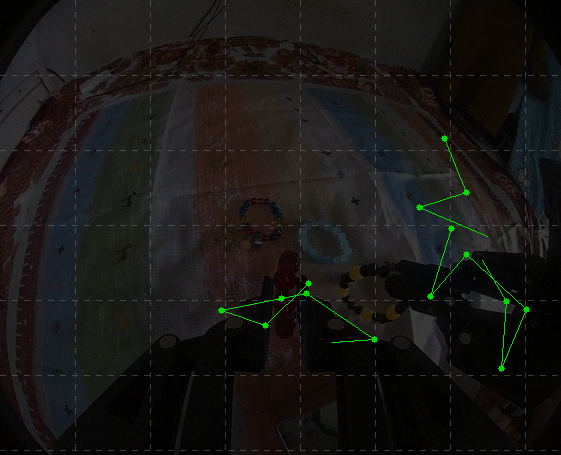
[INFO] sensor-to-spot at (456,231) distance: 339 millimeters
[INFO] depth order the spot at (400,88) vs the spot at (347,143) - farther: the spot at (400,88)
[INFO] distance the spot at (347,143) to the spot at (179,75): 574 millimeters
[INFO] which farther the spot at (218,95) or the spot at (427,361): the spot at (218,95)
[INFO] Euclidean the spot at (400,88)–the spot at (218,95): 864 millimeters
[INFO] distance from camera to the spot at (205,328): 190 millimeters
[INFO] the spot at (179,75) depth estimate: 496 millimeters
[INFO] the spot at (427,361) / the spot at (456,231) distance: 421 millimeters
